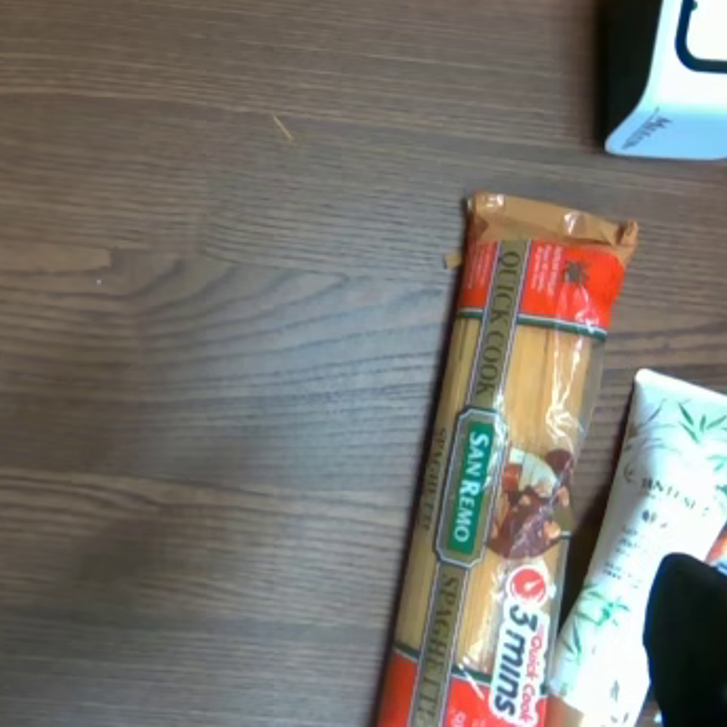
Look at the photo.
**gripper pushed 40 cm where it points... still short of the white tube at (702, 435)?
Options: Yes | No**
No

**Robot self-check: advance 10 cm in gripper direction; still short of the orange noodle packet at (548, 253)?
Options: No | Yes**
Yes

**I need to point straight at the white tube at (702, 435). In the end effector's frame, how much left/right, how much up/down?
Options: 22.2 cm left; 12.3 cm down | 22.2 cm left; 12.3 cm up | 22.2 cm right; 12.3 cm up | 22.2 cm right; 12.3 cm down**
22.2 cm right; 12.3 cm down

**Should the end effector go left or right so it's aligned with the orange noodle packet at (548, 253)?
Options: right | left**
right

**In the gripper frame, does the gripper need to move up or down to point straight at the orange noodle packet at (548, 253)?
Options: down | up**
down

